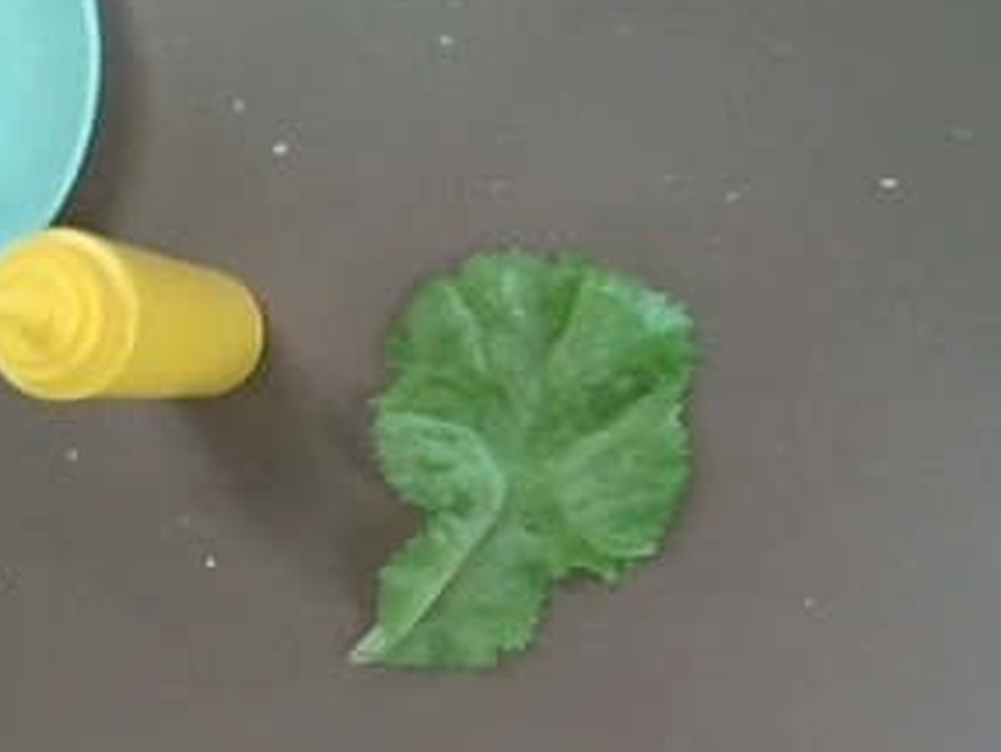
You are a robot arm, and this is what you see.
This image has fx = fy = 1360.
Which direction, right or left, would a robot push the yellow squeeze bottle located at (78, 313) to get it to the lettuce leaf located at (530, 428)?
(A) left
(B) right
B
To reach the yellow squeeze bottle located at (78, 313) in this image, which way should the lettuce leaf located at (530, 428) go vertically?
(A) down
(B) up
B
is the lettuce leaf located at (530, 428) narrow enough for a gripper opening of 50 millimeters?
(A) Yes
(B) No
B
